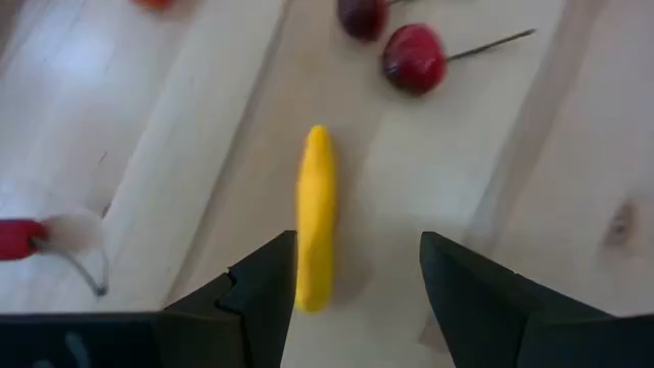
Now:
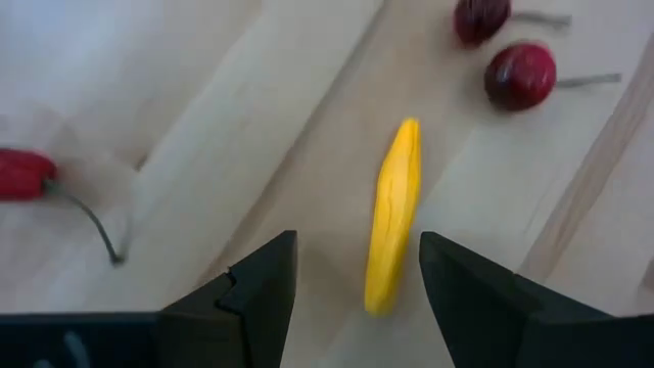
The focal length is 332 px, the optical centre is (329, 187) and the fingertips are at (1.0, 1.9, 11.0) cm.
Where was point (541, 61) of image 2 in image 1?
[424, 44]
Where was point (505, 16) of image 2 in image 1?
[378, 8]
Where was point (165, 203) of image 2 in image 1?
[128, 241]
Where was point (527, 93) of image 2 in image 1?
[419, 76]
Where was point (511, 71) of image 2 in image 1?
[399, 59]
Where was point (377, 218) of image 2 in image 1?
[300, 224]
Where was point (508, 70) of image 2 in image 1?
[396, 58]
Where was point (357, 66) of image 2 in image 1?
[267, 85]
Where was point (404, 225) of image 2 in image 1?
[322, 227]
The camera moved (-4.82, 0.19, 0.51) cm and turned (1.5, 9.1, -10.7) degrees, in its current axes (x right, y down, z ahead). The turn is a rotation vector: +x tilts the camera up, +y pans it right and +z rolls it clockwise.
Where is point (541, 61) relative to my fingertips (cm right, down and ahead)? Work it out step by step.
In image 1: (424, 44)
Lens distortion: small
Without the rotation = (424, 44) rotated by (-1.5, -9.1, 10.7) degrees = (391, 74)
Disparity in x = 391 - 541 = -150 px
Pixels from centre = 391 - 329 = 62 px
Depth = (focal length * move right - pixels from centre * move ahead) / disparity = (332 * (-4.82) - 62 * 0.51) / (-150) = (-1600.24 - 31.62) / (-150) = -1631.86 / (-150) = 10.9 cm
Right of the camera = (x - centre x) * depth / focal length = (541 - 329) * 10.9 / 332 = 7.0 cm
Down from the camera = (y - centre y) * depth / focal length = (61 - 187) * 10.9 / 332 = -4.1 cm
Offset = (right, down, depth) - fingertips = (7.0, -4.1, 10.9) - (1.0, 1.9, 11.0) = (6.0, -6.0, -0.1) cm
Is that point where the fingertips would close? no
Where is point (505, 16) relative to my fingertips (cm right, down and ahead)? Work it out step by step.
In image 1: (378, 8)
Lens distortion: small
Without the rotation = (378, 8) rotated by (-1.5, -9.1, 10.7) degrees = (355, 29)
Disparity in x = 355 - 505 = -150 px
Pixels from centre = 355 - 329 = 26 px
Depth = (focal length * move right - pixels from centre * move ahead) / disparity = (332 * (-4.82) - 26 * 0.51) / (-150) = (-1600.24 - 13.26) / (-150) = -1613.5 / (-150) = 10.8 cm
Right of the camera = (x - centre x) * depth / focal length = (505 - 329) * 10.8 / 332 = 5.7 cm
Down from the camera = (y - centre y) * depth / focal length = (16 - 187) * 10.8 / 332 = -5.6 cm
Offset = (right, down, depth) - fingertips = (5.7, -5.6, 10.8) - (1.0, 1.9, 11.0) = (4.7, -7.5, -0.2) cm
Is that point where the fingertips would close? no
